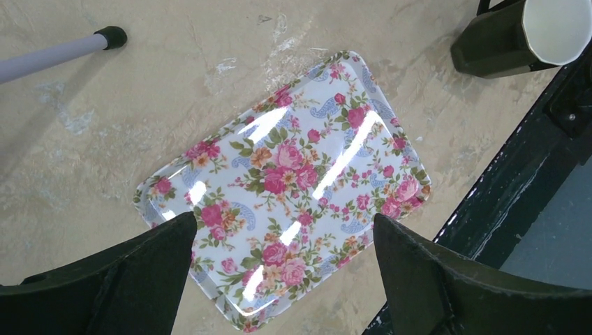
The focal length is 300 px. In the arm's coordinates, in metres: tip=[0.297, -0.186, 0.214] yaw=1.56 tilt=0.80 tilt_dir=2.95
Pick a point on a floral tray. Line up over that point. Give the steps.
Floral tray: at (284, 183)
Where the gripper would land: (260, 181)
Offset right in the picture ≈ 0.028 m
Offset up in the picture ≈ -0.002 m
Picture right, in the arm's axes = (cos(yaw), sin(yaw)) = (cos(1.56), sin(1.56)) = (0.011, 1.000)
Picture up, in the arm's axes = (-sin(yaw), cos(yaw)) = (-1.000, 0.011)
Move = offset right × picture right + offset up × picture up = 0.028 × (0.011, 1.000) + (-0.002) × (-1.000, 0.011) = (0.002, 0.028) m
Target = tip + move = (0.297, -0.186) + (0.002, 0.028) = (0.299, -0.158) m
Distance to move = √(0.002² + 0.028²) = 0.028 m
Lined up to begin with (within 0.02 m)? 0.028 ≥ 0.02, so no
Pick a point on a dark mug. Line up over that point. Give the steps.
Dark mug: at (525, 36)
Where the gripper would land: (260, 181)
Offset right in the picture ≈ 0.237 m
Offset up in the picture ≈ 0.142 m
Picture right, in the arm's axes = (cos(yaw), sin(yaw)) = (cos(1.56), sin(1.56)) = (0.011, 1.000)
Picture up, in the arm's axes = (-sin(yaw), cos(yaw)) = (-1.000, 0.011)
Move = offset right × picture right + offset up × picture up = 0.237 × (0.011, 1.000) + 0.142 × (-1.000, 0.011) = (-0.139, 0.239) m
Target = tip + move = (0.297, -0.186) + (-0.139, 0.239) = (0.158, 0.053) m
Distance to move = √((-0.139)² + 0.239²) = 0.276 m
Lined up to begin with (within 0.02 m)? 0.276 ≥ 0.02, so no
